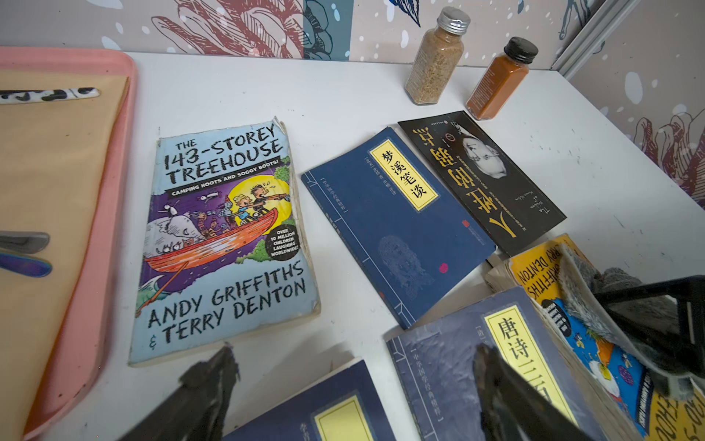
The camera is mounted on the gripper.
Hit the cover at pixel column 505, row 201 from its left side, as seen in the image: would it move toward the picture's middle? no
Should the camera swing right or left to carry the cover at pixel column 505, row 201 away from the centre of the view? left
